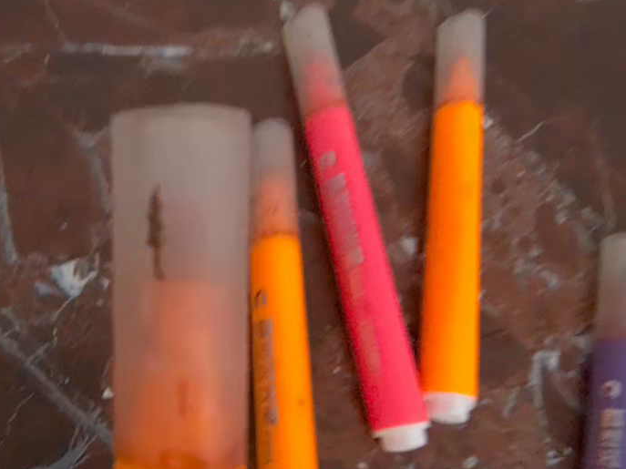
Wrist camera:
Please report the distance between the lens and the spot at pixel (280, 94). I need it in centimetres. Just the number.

21.2

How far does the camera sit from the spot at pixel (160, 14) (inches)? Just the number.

8.2

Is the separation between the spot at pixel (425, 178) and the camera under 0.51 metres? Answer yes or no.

yes

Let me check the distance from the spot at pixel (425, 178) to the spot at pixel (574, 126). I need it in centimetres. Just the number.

6.9

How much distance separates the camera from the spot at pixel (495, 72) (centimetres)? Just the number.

25.2

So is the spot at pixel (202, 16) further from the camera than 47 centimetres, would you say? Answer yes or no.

no

